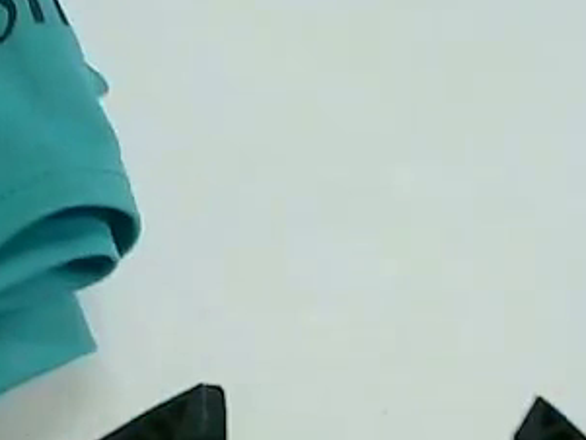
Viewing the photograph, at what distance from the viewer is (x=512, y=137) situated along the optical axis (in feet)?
0.91

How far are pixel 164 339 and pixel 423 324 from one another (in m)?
0.07

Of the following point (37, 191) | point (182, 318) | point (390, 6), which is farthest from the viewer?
point (390, 6)

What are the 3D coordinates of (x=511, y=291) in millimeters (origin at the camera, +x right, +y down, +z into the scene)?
(65, 21, 261)

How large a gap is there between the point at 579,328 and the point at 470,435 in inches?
2.02

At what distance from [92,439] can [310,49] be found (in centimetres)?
13.0

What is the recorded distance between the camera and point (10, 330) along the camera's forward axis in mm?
197

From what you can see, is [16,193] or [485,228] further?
[485,228]

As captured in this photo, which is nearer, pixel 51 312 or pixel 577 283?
pixel 51 312

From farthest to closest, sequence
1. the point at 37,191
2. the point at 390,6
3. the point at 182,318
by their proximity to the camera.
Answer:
the point at 390,6 → the point at 182,318 → the point at 37,191

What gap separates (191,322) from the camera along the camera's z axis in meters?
0.23

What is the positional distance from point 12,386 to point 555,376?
0.505 feet

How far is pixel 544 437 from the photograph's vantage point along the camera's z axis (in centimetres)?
11.6

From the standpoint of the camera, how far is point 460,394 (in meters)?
0.24

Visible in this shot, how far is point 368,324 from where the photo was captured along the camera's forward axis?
242 mm

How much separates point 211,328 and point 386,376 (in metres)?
0.05

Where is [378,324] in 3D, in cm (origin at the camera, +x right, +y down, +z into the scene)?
(2.4, 2.9, 24.3)

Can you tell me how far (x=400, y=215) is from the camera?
0.26 metres

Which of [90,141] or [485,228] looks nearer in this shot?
[90,141]

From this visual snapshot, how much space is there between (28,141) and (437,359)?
125 millimetres

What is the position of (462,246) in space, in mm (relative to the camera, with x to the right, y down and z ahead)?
(50, 8, 260)

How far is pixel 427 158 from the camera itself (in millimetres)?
266

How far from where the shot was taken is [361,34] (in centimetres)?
27.4
